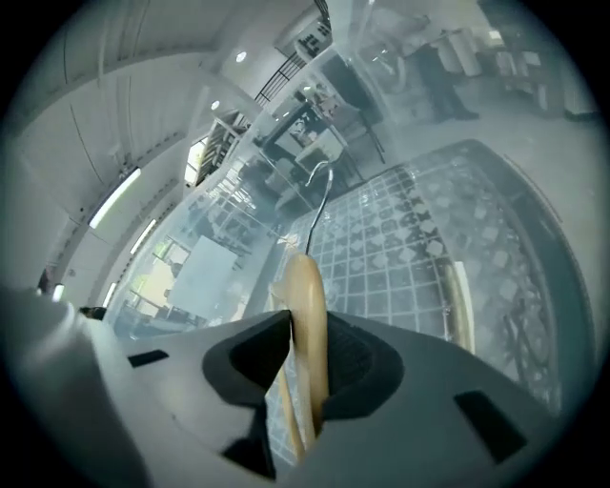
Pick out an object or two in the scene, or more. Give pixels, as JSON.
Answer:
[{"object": "hanger", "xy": [307, 287]}]

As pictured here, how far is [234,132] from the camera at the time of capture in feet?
5.228

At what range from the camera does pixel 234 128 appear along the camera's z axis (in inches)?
64.73

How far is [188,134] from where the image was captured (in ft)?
6.965

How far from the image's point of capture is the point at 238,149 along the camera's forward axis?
0.352 meters
